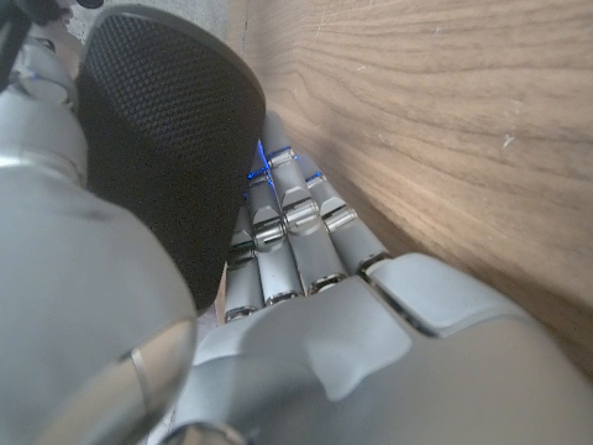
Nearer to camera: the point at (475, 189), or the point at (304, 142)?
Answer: point at (475, 189)
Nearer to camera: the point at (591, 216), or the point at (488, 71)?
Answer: point at (591, 216)
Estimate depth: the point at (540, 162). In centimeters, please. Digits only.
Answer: 9.9
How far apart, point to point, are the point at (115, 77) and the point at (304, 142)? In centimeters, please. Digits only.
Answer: 19.7
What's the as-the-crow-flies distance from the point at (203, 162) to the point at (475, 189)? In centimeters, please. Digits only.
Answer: 10.7
